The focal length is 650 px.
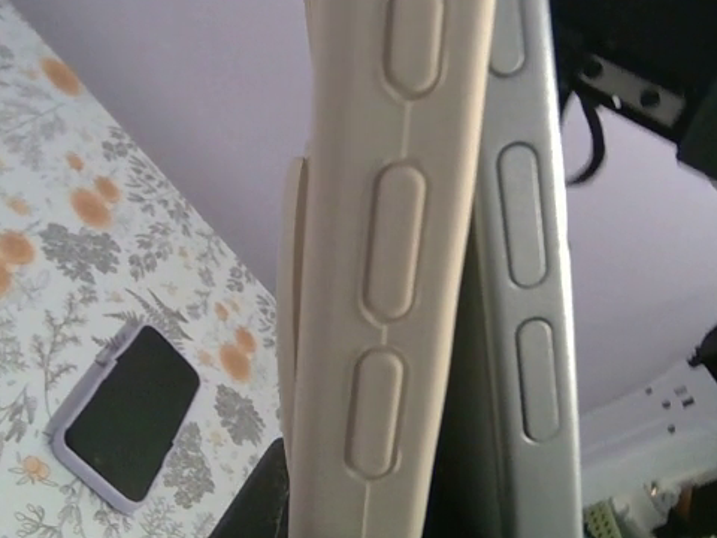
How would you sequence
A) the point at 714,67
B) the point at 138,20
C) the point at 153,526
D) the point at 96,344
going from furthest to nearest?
the point at 138,20
the point at 96,344
the point at 153,526
the point at 714,67

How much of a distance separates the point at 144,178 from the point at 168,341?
0.213 metres

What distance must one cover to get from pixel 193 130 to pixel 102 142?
0.422 ft

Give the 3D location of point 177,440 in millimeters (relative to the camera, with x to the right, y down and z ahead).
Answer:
(-142, 133, 503)

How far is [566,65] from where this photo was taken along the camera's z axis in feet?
0.672

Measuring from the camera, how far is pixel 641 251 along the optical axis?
772 mm

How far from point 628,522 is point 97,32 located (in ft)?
4.100

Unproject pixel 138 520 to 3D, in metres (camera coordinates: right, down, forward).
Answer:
(-0.148, 0.168, 0.433)

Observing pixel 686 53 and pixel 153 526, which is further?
pixel 153 526

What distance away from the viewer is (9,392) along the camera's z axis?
40.2cm

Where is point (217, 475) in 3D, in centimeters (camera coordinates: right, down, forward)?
(-11.3, 16.5, 52.0)

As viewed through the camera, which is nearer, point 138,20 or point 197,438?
point 197,438

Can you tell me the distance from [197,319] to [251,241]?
0.671ft

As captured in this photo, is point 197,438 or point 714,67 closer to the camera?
point 714,67

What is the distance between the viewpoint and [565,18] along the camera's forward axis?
0.205 metres

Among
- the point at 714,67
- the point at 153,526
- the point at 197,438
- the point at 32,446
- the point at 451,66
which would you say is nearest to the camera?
the point at 451,66

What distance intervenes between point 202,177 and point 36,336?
1.187 feet

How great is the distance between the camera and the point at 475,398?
0.060 meters

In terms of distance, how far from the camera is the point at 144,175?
0.670 m

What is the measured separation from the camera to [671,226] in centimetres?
75.5

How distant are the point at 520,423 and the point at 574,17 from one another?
0.597 feet

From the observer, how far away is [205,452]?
1.708ft

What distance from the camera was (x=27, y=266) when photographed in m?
0.468
